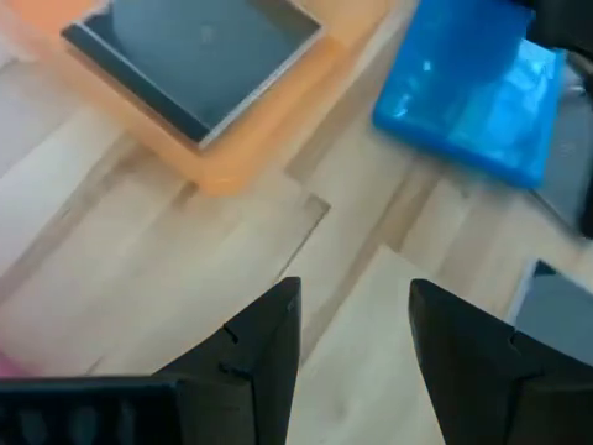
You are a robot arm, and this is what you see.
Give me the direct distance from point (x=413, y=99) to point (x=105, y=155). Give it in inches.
9.3
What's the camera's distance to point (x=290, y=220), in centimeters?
28.9
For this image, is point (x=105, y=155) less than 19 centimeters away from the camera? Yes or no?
no
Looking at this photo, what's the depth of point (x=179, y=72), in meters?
0.307
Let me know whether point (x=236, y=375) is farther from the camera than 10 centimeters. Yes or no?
no
